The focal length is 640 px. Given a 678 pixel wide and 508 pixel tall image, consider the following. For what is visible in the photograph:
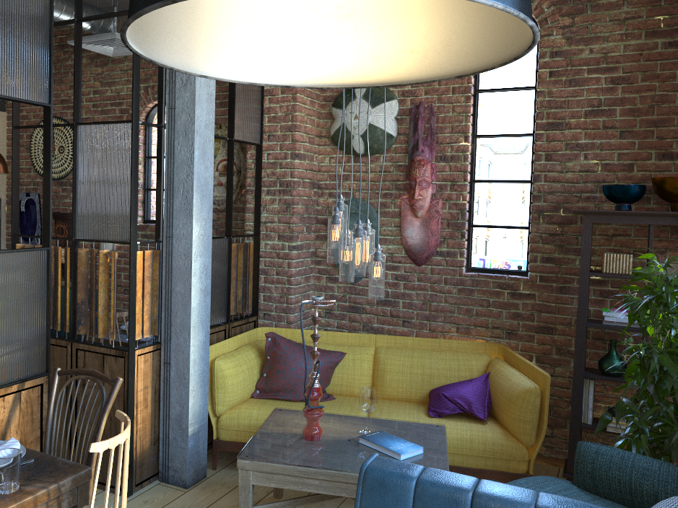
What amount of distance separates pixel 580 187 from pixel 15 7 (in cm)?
337

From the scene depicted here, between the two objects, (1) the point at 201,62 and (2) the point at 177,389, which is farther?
(2) the point at 177,389

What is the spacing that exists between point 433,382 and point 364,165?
1.61 metres

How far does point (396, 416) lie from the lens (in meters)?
3.93

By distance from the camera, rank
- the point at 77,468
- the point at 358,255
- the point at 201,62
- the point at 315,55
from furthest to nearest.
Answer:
the point at 358,255, the point at 77,468, the point at 315,55, the point at 201,62

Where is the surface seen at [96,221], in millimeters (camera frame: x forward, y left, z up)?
(3485, 1373, 185)

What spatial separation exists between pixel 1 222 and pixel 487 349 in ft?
16.0

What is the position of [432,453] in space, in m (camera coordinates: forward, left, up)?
(3.07, -0.43, -0.93)

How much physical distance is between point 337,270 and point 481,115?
1.52 metres

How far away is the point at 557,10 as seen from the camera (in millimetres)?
4159

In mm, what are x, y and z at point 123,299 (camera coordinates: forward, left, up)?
(5681, 1968, -416)

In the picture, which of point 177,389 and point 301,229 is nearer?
point 177,389

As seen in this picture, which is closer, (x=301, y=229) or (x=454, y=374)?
(x=454, y=374)

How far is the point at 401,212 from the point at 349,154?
600 millimetres

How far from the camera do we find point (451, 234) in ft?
14.8

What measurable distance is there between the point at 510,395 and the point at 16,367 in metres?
2.65

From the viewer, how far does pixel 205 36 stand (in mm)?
989

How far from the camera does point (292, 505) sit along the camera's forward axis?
9.97ft

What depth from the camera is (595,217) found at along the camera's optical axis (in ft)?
12.6

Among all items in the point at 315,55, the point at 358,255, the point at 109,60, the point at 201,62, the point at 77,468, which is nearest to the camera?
the point at 201,62

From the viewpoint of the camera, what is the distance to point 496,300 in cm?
441

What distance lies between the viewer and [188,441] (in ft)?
11.9

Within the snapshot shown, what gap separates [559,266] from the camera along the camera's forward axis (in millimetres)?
4257
